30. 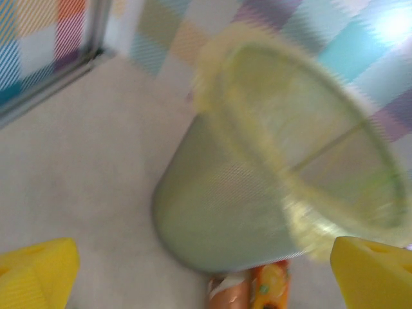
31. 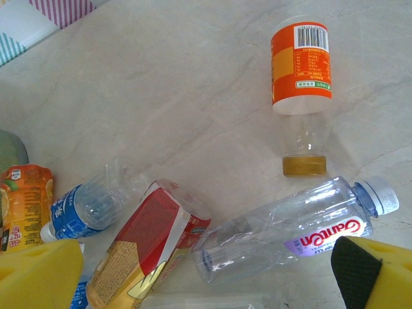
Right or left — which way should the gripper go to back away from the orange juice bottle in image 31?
right
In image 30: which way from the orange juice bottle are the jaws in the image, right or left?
left
